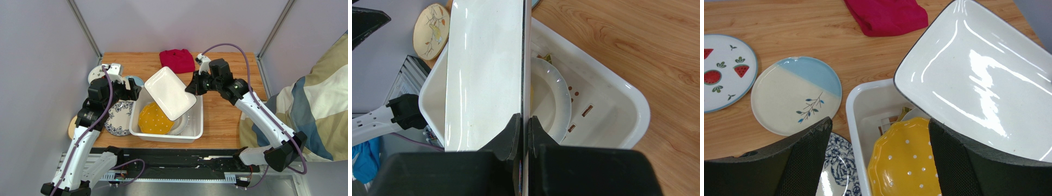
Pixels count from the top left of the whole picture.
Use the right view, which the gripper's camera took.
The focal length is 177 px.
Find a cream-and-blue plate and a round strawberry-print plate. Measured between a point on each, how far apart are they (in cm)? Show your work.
Cream-and-blue plate: at (796, 100), depth ≈ 42.8 cm
Round strawberry-print plate: at (720, 71), depth ≈ 42.1 cm
Gap in the image plane ≈ 19.3 cm
Depth gap = 42.8 - 42.1 = 0.7 cm
Straight-line distance = √(gap in the image plane² + depth gap²) = √(19.3² + 0.7²) = 19.3 cm
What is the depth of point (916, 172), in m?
0.34
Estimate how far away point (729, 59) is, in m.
0.43
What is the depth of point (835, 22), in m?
0.54
